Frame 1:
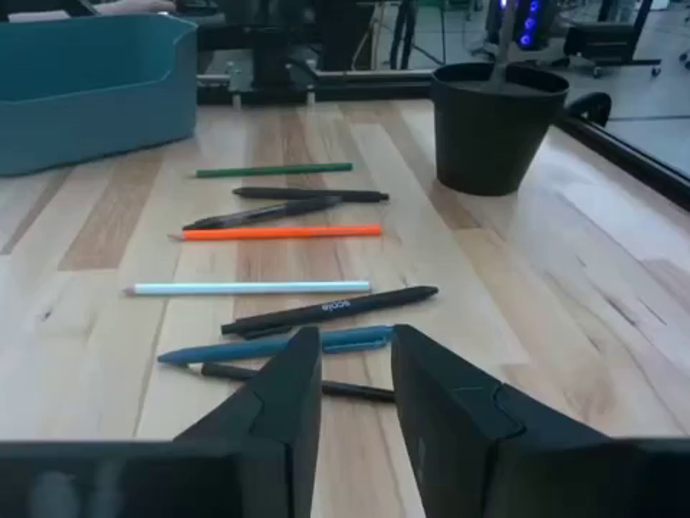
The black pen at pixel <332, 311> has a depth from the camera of 300 millimeters.
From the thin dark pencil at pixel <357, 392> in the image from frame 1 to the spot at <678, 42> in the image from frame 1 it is 6146 millimeters.
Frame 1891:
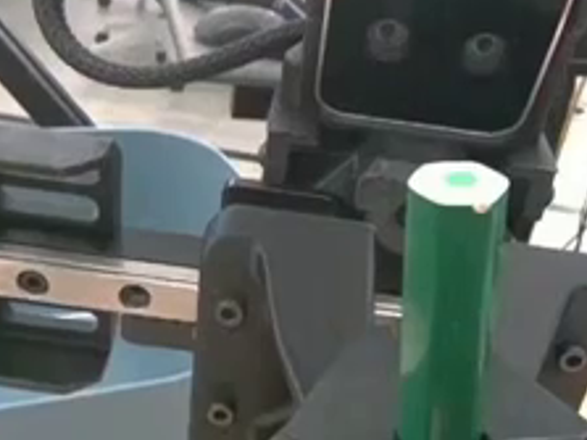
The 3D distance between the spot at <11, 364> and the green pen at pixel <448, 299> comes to 139 millimeters.
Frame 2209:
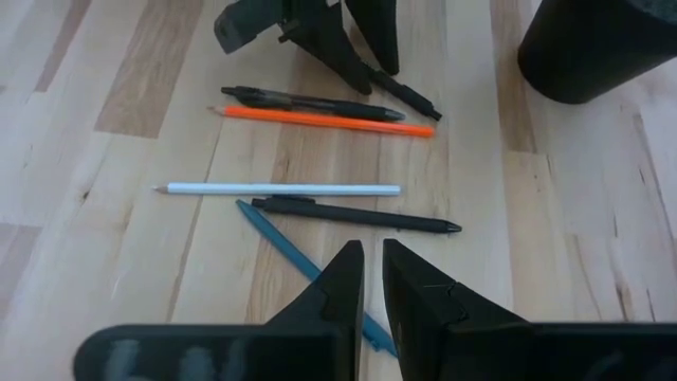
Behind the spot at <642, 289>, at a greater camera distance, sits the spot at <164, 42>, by 38 millimeters.
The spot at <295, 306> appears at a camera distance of 64 millimeters.
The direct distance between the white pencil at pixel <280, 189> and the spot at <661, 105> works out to 349 millimeters.
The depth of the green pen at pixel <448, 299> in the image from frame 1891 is 71 millimeters.
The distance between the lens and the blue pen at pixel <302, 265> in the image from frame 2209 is 223 millimeters.
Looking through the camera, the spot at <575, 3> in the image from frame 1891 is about 149 millimeters away.
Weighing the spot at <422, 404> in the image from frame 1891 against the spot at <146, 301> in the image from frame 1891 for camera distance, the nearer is the spot at <422, 404> in the image from frame 1891.
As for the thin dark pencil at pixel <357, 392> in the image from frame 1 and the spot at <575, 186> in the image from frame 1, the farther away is the spot at <575, 186> in the image from frame 1.
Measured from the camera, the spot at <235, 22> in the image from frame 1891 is 906 millimeters away.
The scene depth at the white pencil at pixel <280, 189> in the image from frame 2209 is 241 millimeters.
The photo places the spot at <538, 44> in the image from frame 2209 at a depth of 278 millimeters.
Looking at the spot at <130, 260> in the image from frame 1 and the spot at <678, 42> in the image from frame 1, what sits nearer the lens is the spot at <130, 260> in the image from frame 1.
